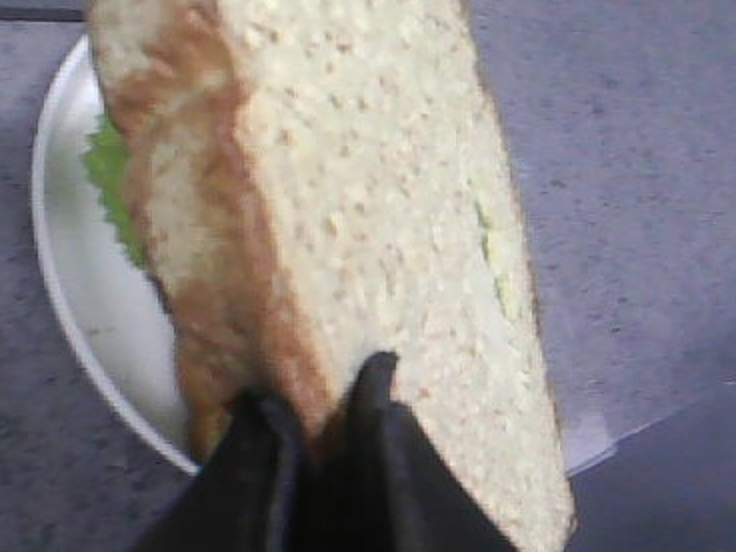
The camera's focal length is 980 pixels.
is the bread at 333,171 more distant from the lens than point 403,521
Yes

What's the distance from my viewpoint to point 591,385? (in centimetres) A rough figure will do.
Approximately 40 cm

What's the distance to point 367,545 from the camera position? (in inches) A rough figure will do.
Approximately 4 in

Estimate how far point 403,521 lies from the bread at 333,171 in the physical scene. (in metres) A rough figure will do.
Approximately 0.05 m

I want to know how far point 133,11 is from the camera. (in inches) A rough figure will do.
Approximately 4 in

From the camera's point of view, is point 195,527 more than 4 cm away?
Yes

